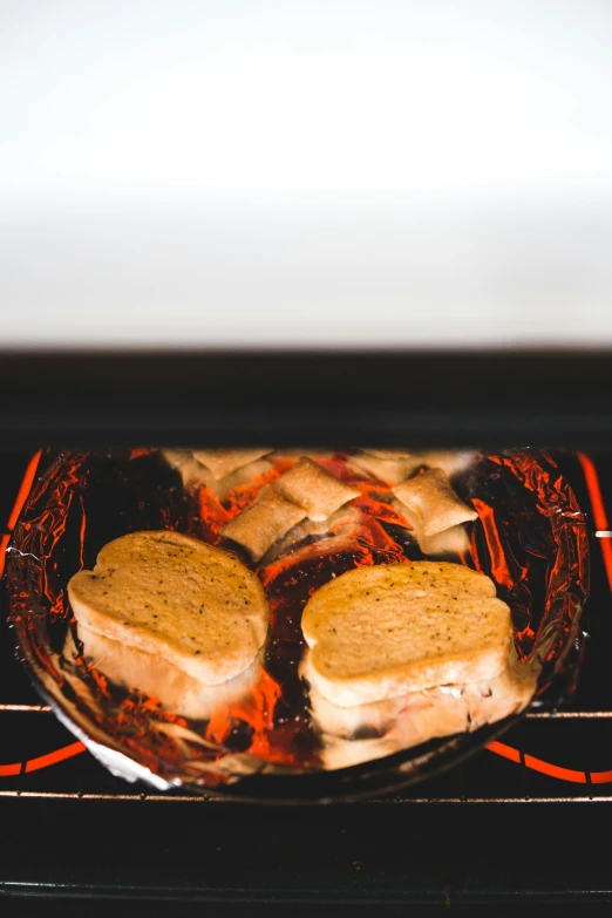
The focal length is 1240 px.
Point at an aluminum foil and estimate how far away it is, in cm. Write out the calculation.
Location: (274, 688)
Edges: (17, 632), (579, 613)
Span in the image = sqrt((579 - 17)^2 + (632 - 613)^2) = 562 px
Actual span ≈ 30.0 cm
Depth = focal length * actual span / span in the image = 1240 * 30.0 / 562 = 66.2 cm
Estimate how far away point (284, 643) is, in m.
0.663
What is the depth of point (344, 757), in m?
0.604
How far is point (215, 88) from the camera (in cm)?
45.5
